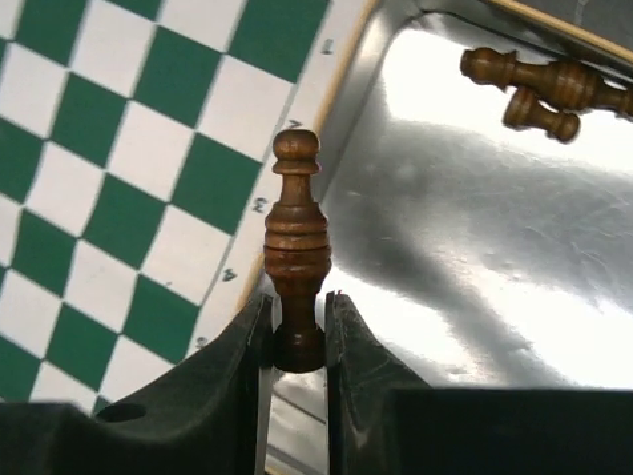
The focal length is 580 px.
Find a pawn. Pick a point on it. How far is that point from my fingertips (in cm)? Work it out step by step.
Where the fingertips would meet: at (298, 306), depth ≈ 14.9 cm
Pawn: at (525, 115), depth ≈ 20.9 cm
Forward = object depth - fingertip depth = 20.9 - 14.9 = 6.0 cm
Right of the fingertips ≈ 7.9 cm
Down from the fingertips ≈ -6.2 cm
Straight-line distance = √(forward² + right² + down²) = √(6.0² + 7.9² + (-6.2)²) = 11.7 cm
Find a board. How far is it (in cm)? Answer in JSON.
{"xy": [44, 71], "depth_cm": 28.0}
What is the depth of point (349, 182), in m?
0.24
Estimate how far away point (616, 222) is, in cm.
21.7
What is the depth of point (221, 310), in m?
0.27
